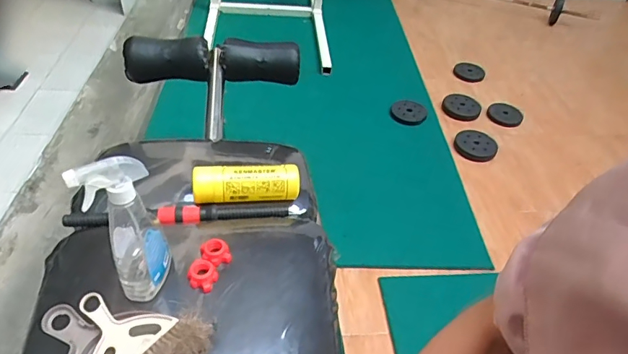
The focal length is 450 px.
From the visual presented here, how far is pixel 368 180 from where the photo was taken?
2.024m

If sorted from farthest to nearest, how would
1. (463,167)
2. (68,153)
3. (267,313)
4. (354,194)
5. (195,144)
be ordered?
1. (354,194)
2. (463,167)
3. (68,153)
4. (195,144)
5. (267,313)

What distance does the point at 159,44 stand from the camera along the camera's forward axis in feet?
4.227

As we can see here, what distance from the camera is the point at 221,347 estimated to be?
596mm

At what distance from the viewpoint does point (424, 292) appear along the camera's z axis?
1.455 meters

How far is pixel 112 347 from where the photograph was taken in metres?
0.570

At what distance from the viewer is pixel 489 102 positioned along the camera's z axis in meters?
2.044

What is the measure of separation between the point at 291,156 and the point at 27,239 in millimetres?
982

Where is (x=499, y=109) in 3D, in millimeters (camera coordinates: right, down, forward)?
(832, -302, 2005)

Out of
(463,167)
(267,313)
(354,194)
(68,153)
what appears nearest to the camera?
(267,313)

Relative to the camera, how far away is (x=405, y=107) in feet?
6.711

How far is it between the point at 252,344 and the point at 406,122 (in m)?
1.567

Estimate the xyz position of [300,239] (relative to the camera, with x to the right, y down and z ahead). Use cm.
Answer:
(-2.4, 11.5, 82.2)

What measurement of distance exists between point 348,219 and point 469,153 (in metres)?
0.595

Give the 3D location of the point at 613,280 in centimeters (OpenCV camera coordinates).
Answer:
(13.4, 4.6, 20.0)

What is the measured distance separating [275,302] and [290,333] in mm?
47

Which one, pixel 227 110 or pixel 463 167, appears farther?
pixel 227 110

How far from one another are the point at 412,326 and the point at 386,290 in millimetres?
141

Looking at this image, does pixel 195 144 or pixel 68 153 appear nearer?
pixel 195 144

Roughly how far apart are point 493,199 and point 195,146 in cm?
122.6

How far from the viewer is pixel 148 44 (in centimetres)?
126.7

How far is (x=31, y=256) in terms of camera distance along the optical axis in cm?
136.0

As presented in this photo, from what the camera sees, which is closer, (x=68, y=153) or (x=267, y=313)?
(x=267, y=313)
